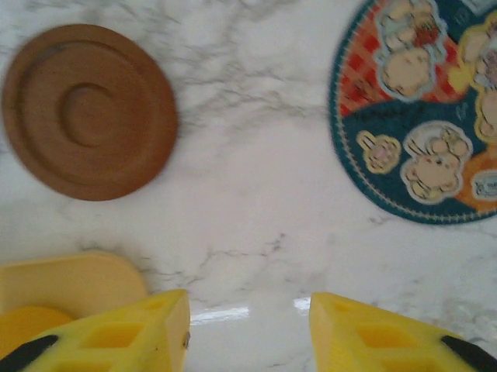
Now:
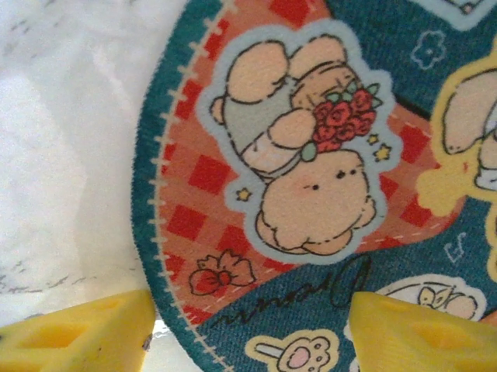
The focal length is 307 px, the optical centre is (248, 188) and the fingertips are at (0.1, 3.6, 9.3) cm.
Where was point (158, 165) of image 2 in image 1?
[354, 34]
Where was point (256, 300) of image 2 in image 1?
[372, 110]
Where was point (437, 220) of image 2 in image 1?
[455, 94]
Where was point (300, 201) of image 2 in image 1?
[401, 66]
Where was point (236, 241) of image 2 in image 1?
[372, 77]
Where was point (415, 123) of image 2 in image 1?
[452, 45]
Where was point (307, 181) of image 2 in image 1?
[405, 58]
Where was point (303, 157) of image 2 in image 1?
[406, 47]
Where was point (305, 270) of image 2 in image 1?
[395, 101]
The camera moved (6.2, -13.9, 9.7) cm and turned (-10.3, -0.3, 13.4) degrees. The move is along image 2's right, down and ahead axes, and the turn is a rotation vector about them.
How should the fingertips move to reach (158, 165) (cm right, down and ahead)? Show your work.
Match in image 1: (354, 34)
Lens distortion: small
Without the rotation = (354, 34) rotated by (10.3, 0.3, -13.4) degrees = (319, -67)
Disparity in y = -67 - 165 = -232 px
Pixels from centre = -67 - 188 = -255 px
Depth = (focal length * move down - pixels from centre * move ahead) / disparity = (307 * (-13.9) - (-255) * 9.7) / (-232) = (-4267.3 - (-2473.5)) / (-232) = -1793.8 / (-232) = 7.7 cm
Right of the camera = (x - centre x) * depth / focal length = (158 - 248) * 7.7 / 307 = -2.3 cm
Down from the camera = (y - centre y) * depth / focal length = (165 - 188) * 7.7 / 307 = -0.6 cm
Offset = (right, down, depth) - fingertips = (-2.3, -0.6, 7.7) - (0.1, 3.6, 9.3) = (-2.4, -4.2, -1.6) cm
Between the fingers? no
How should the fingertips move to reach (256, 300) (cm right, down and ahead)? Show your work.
Match in image 1: (372, 110)
Lens distortion: small
Without the rotation = (372, 110) rotated by (10.3, 0.3, -13.4) degrees = (353, 18)
Disparity in y = 18 - 300 = -282 px
Pixels from centre = 18 - 188 = -170 px
Depth = (focal length * move down - pixels from centre * move ahead) / disparity = (307 * (-13.9) - (-170) * 9.7) / (-282) = (-4267.3 - (-1649)) / (-282) = -2618.3 / (-282) = 9.3 cm
Right of the camera = (x - centre x) * depth / focal length = (256 - 248) * 9.3 / 307 = 0.2 cm
Down from the camera = (y - centre y) * depth / focal length = (300 - 188) * 9.3 / 307 = 3.4 cm
Offset = (right, down, depth) - fingertips = (0.2, 3.4, 9.3) - (0.1, 3.6, 9.3) = (0.1, -0.2, 0.0) cm
Between the fingers? yes
